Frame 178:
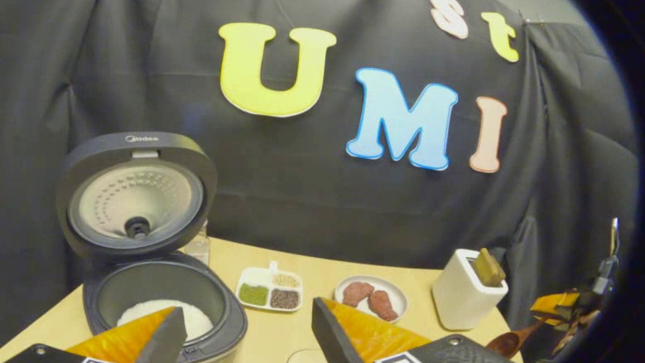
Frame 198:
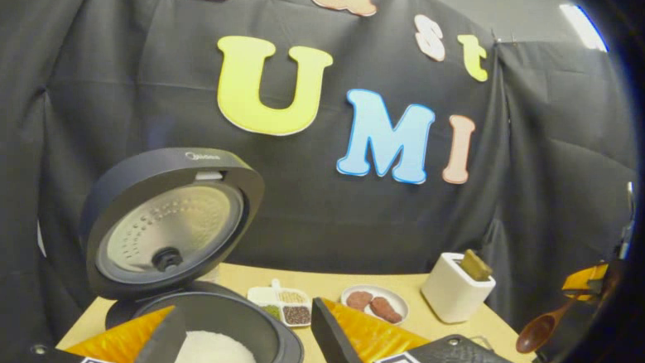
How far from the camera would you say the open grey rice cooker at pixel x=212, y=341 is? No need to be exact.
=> 14 inches
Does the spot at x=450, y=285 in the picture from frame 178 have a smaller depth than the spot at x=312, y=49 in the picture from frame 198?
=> yes
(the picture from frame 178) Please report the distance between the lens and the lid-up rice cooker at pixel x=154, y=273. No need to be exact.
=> 15 inches
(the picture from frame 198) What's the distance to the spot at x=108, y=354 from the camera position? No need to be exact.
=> 2 inches
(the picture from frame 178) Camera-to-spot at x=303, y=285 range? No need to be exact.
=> 27 inches
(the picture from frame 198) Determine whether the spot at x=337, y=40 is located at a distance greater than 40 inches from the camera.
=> no
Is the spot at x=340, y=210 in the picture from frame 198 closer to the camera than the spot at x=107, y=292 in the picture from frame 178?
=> no
